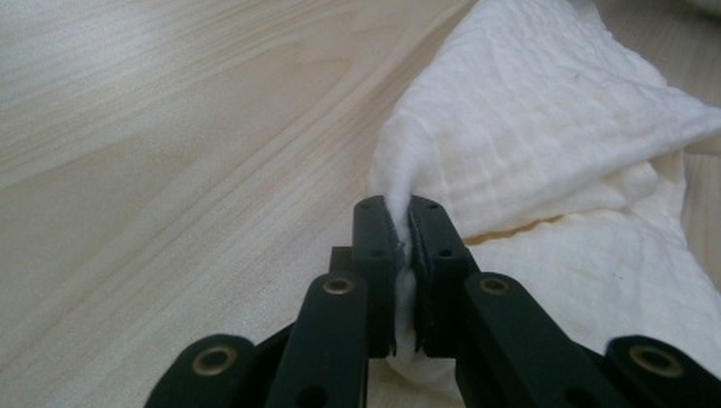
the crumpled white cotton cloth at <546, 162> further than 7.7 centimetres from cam yes
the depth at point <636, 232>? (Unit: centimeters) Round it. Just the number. 13
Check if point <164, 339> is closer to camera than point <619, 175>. yes
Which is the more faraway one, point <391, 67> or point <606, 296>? point <391, 67>
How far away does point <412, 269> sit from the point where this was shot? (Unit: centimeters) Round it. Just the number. 9
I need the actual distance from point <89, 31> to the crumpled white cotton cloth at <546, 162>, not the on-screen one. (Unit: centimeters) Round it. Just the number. 18
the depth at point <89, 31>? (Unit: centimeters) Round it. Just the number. 14
